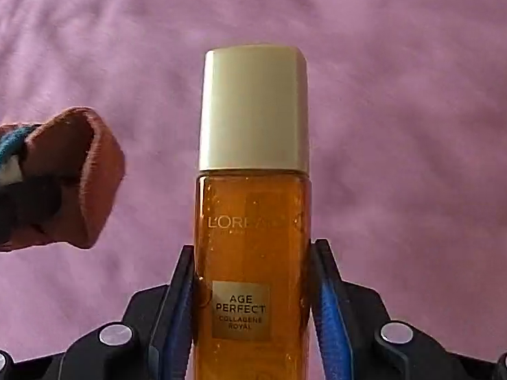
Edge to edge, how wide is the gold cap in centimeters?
2.8
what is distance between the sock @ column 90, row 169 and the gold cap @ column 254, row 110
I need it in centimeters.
5.7
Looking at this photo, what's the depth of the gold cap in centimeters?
10.9
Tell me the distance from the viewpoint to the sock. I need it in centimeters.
12.7
